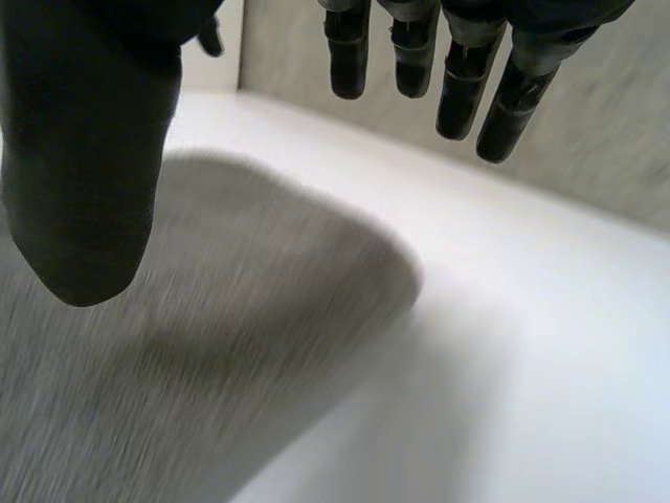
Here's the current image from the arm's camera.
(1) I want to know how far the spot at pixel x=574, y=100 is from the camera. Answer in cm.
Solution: 55.2 cm.
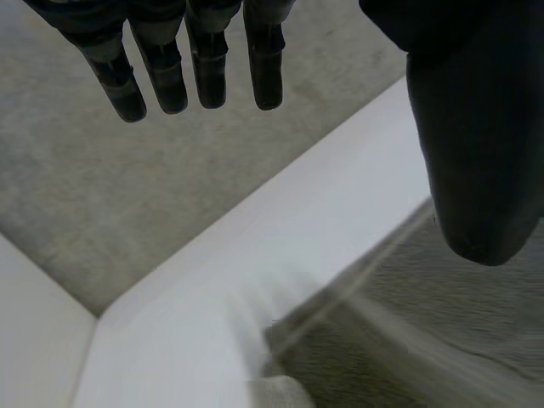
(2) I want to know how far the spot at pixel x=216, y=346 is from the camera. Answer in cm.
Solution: 36.1 cm.
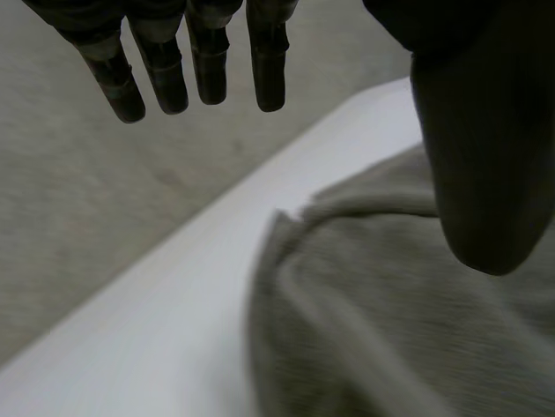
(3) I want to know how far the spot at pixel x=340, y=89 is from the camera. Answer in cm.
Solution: 100.1 cm.
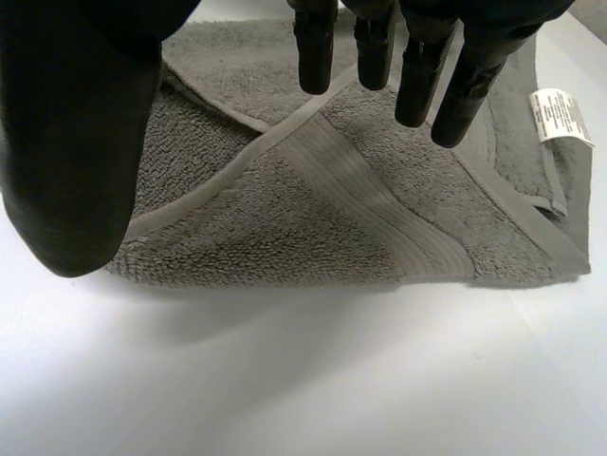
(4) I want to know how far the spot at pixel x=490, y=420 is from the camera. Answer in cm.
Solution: 17.3 cm.
